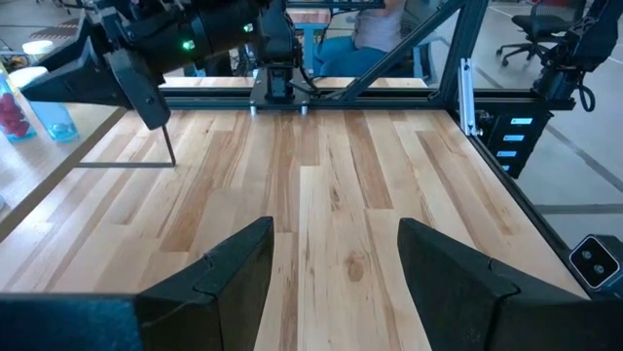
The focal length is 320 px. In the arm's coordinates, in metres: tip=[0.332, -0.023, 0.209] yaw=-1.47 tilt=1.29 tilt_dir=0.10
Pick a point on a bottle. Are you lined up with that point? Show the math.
Bottle: pixel (53, 115)
Spot straight below the gripper: below the picture
Offset right in the picture ≈ -0.249 m
Offset up in the picture ≈ 0.185 m
Picture right, in the arm's axes = (cos(yaw), sin(yaw)) = (cos(-1.47), sin(-1.47)) = (0.101, -0.995)
Picture up, in the arm's axes = (-sin(yaw), cos(yaw)) = (0.995, 0.101)
Move = offset right * picture right + offset up * picture up = -0.249 * (0.101, -0.995) + 0.185 * (0.995, 0.101) = (0.159, 0.266) m
Target = tip + move = (0.332, -0.023) + (0.159, 0.266) = (0.491, 0.243) m
Distance to move = sqrt(0.159^2 + 0.266^2) = 0.310 m
Lined up (within 0.02 m)? 0.310 >= 0.02, so no
